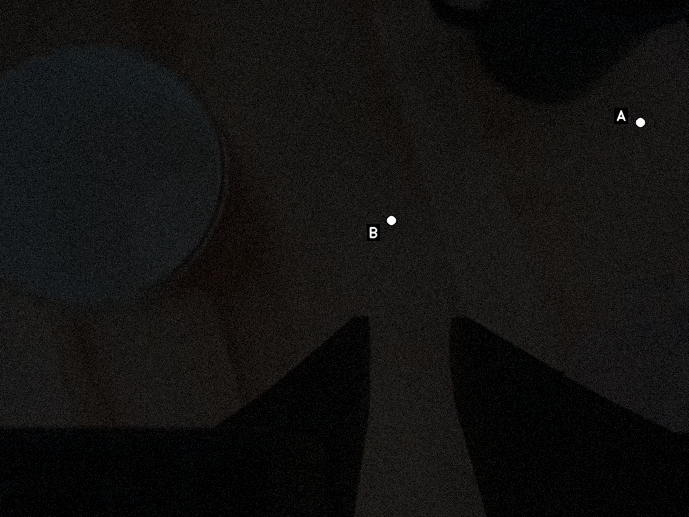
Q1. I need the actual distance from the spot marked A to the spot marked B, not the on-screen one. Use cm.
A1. 17.1

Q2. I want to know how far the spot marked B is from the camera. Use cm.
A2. 27.5

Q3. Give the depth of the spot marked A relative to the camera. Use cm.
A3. 28.0

